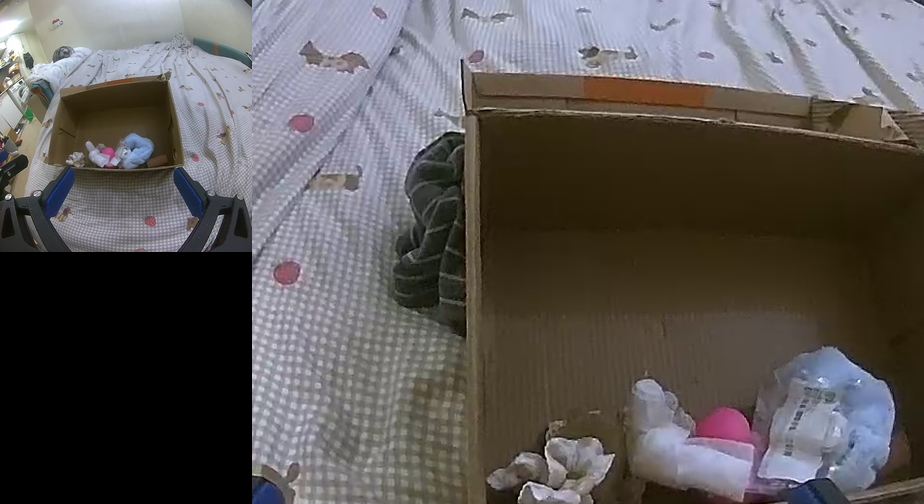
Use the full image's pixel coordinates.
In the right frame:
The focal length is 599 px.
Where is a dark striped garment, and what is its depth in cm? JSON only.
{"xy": [437, 234], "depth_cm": 36.7}
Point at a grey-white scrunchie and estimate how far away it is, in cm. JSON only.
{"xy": [558, 471], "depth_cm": 26.7}
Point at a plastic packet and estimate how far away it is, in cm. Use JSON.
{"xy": [800, 437], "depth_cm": 26.8}
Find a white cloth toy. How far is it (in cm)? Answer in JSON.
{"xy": [670, 437], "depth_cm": 27.6}
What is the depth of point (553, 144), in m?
0.29
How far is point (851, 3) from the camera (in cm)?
102.4
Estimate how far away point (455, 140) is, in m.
0.41
